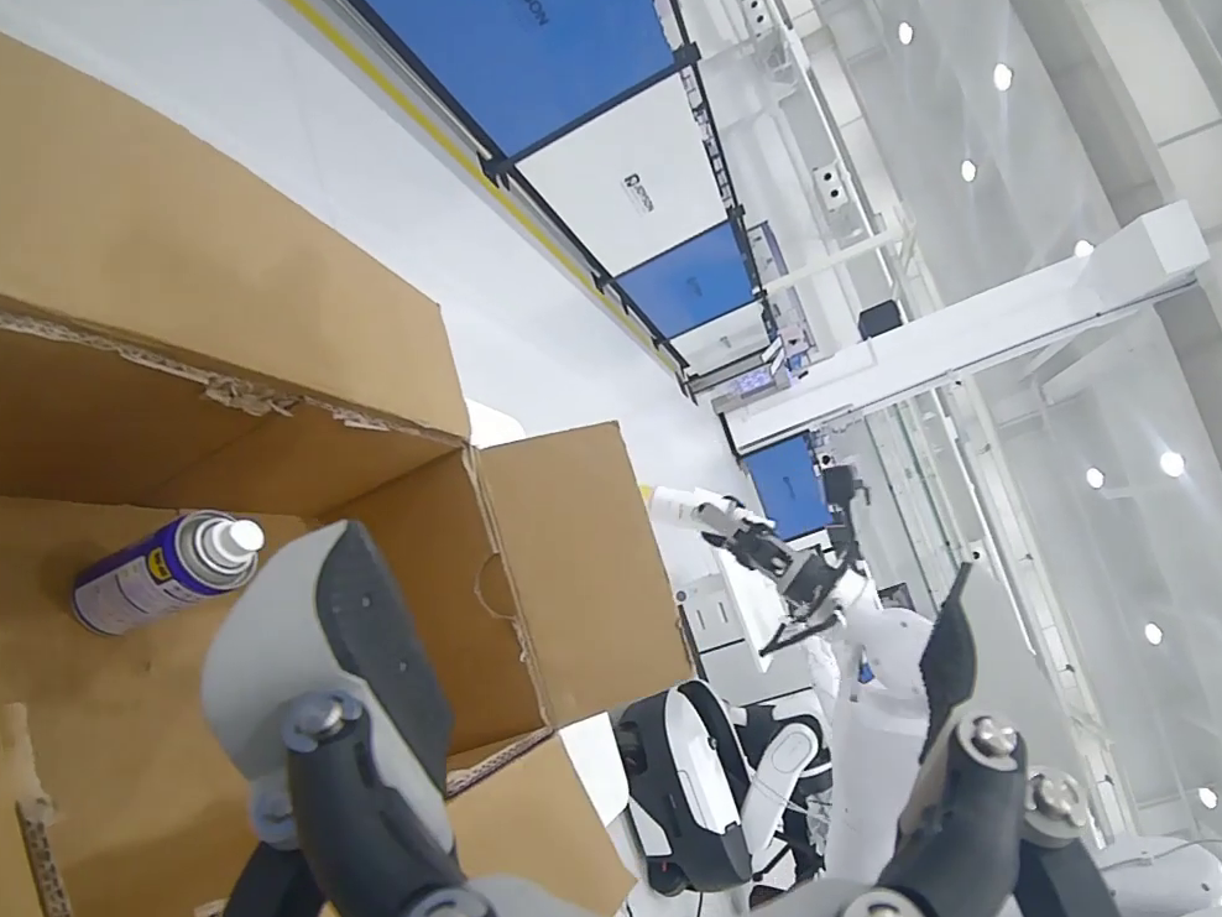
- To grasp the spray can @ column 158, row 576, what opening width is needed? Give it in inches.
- Looks like 1.7 inches.
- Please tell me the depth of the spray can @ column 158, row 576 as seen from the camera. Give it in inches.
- Maybe 11.4 inches.
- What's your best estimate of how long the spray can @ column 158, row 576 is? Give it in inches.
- Roughly 4.4 inches at its longest.
